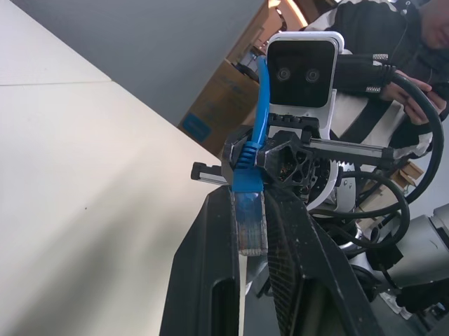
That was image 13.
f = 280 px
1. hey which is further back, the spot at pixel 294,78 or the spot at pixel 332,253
the spot at pixel 294,78
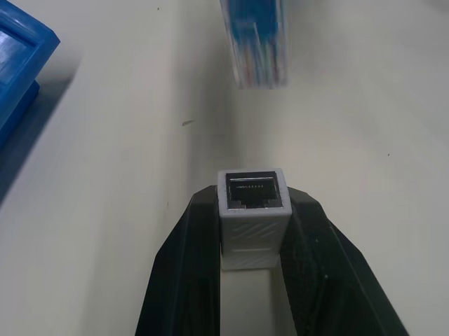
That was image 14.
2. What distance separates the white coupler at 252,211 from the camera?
around 7.4 cm
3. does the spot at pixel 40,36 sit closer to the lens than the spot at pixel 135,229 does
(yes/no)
no
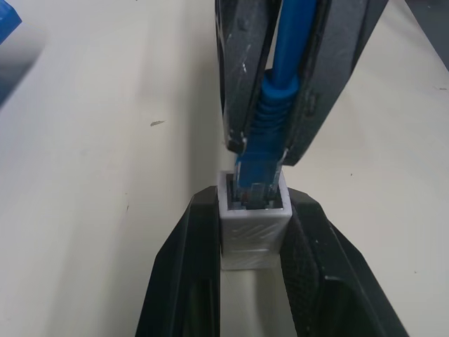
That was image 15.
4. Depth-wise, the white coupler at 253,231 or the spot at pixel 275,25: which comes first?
the spot at pixel 275,25
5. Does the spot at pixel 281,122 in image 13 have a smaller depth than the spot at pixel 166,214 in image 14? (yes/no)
no
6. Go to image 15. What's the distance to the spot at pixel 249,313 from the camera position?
around 8.6 cm
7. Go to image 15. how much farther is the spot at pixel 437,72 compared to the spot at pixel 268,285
around 7.4 cm
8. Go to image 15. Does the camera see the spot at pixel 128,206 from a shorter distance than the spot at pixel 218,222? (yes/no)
no
